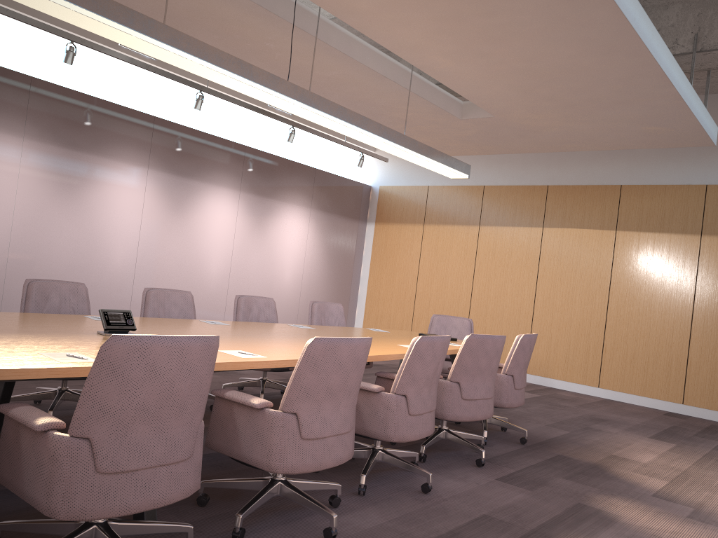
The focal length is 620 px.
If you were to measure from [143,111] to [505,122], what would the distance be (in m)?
4.78

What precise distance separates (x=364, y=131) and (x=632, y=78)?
218cm

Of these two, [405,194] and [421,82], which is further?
[405,194]

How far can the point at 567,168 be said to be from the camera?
9408 mm

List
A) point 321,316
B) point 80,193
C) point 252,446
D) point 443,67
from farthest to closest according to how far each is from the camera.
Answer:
point 80,193, point 321,316, point 443,67, point 252,446

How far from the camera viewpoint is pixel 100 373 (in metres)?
2.03

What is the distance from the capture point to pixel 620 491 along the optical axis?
4274mm

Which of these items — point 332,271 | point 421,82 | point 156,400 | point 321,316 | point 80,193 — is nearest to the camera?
point 156,400

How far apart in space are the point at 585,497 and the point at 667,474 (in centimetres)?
128

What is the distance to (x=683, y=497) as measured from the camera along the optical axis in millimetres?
4300

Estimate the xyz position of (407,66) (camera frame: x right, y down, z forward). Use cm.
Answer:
(63, -261, 799)

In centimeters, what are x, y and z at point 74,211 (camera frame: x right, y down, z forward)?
(-337, -69, 737)

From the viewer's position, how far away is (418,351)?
359 centimetres

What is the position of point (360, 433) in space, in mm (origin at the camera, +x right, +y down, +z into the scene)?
(6, 965, 3650)

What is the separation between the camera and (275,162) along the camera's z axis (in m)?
9.79

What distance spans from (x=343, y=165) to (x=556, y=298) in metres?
4.60

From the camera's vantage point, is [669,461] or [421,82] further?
[421,82]

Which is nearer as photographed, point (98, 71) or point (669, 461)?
point (669, 461)

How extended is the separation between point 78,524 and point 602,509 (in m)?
3.00

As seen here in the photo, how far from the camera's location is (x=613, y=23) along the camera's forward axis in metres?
4.07

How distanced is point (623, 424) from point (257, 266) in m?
5.59

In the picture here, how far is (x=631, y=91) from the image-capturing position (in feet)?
17.3

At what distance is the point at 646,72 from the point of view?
4821mm
